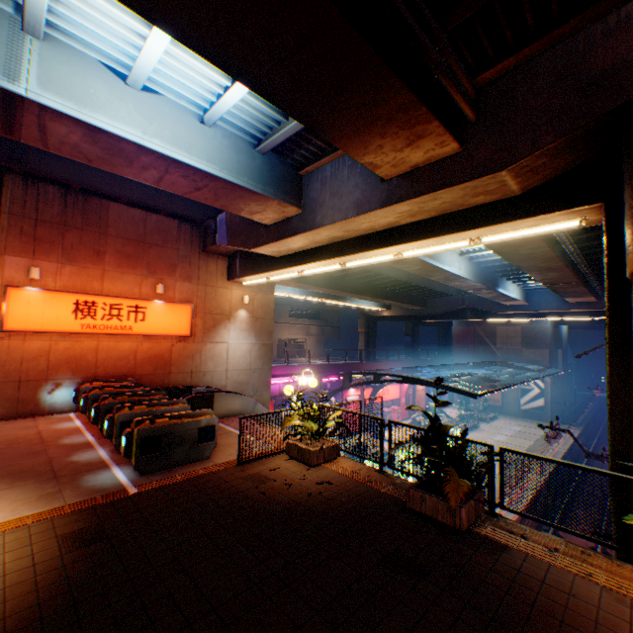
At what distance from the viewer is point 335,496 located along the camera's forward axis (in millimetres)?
6516

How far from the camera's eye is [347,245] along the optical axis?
11.4 meters

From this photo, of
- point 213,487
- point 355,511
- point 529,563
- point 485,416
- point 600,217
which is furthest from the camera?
point 485,416

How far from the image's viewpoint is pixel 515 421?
39.0m

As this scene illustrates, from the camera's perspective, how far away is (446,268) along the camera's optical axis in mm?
19406

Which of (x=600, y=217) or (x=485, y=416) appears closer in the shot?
(x=600, y=217)

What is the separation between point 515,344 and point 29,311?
48.9m

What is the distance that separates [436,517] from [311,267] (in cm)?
986

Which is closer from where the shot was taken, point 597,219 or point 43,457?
point 597,219

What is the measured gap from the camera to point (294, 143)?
984 centimetres

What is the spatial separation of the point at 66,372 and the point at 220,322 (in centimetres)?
679

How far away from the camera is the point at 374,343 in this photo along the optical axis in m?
49.8

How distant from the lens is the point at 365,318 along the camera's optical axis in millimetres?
49031

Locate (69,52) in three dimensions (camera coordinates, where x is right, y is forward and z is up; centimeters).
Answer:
(-513, 658, 548)

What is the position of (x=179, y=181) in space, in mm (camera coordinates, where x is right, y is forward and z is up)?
(-4004, 9250, 3946)

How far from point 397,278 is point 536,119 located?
78.8 ft

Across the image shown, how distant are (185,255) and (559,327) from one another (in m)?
52.3

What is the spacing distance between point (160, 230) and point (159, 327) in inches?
181

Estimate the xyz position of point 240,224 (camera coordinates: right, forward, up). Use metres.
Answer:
(-3.34, 13.97, 4.08)

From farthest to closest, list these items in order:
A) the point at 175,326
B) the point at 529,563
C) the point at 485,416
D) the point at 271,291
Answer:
1. the point at 485,416
2. the point at 271,291
3. the point at 175,326
4. the point at 529,563

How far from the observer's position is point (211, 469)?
24.9 ft

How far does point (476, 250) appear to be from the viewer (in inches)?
790

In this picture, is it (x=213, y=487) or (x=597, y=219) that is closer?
(x=213, y=487)
